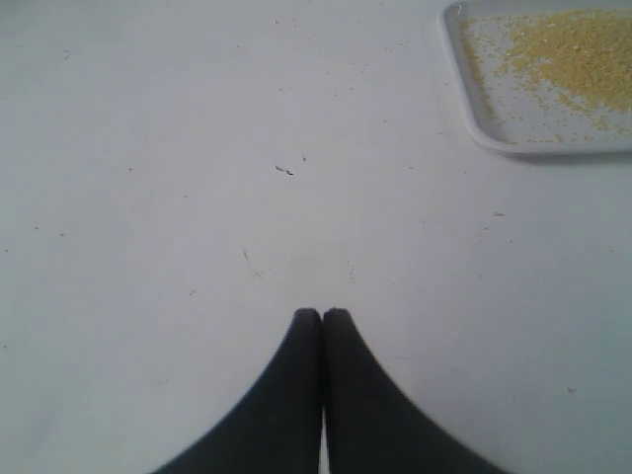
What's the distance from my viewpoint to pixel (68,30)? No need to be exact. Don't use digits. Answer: four hundred seventy millimetres
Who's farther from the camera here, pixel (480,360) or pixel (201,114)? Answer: pixel (201,114)
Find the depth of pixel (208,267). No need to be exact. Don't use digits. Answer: two hundred seventy millimetres
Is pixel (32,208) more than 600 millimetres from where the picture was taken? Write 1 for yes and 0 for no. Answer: 0
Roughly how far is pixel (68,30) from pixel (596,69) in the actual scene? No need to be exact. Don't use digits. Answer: four hundred sixty millimetres
